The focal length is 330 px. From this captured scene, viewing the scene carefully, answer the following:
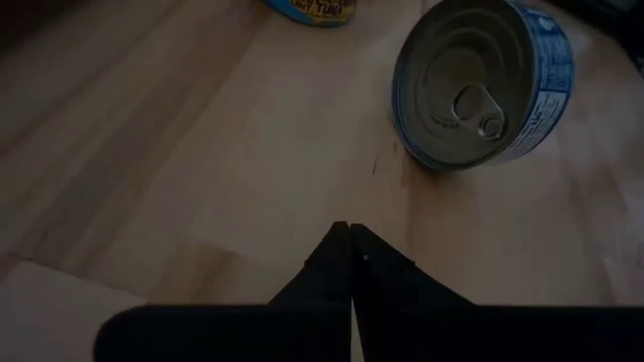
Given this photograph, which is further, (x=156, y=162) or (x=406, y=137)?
(x=406, y=137)

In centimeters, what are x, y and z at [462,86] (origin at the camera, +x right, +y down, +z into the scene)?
(6.7, -4.7, 15.8)

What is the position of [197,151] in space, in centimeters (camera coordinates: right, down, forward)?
(-5.6, -1.5, 14.5)

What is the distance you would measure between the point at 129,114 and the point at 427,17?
15.3 cm

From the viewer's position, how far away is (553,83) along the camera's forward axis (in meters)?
0.13

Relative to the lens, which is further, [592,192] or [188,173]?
[592,192]

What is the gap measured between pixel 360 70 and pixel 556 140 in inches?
6.90

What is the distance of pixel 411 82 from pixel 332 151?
6.0cm

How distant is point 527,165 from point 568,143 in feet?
0.23

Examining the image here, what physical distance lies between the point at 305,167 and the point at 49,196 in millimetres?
100

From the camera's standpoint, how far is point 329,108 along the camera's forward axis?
19.0 centimetres

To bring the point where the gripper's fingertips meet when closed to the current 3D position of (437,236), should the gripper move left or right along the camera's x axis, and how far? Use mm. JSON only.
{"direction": "right", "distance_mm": 48}

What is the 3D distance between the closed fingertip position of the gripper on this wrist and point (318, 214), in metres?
0.04

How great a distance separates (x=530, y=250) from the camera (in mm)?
184

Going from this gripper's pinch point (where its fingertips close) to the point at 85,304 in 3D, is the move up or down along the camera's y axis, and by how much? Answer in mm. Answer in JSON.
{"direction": "down", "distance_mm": 19}

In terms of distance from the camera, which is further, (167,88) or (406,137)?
(406,137)

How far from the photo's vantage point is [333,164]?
0.17 metres

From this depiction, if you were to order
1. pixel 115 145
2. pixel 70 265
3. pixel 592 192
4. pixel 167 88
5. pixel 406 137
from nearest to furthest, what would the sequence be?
pixel 70 265, pixel 115 145, pixel 167 88, pixel 406 137, pixel 592 192

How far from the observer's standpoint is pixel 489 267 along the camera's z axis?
0.17m

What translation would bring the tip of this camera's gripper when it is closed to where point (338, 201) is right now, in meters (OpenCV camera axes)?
(-0.003, -0.011, 0.047)

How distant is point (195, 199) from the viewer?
13.3 centimetres

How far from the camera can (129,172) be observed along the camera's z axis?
0.423 ft

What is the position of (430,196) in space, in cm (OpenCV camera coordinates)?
(5.8, 0.7, 17.9)

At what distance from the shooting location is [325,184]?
6.27 inches

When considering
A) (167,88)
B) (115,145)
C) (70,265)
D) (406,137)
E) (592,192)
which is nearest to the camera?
(70,265)

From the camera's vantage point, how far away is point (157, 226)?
0.399 ft

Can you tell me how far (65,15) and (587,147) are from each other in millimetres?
374
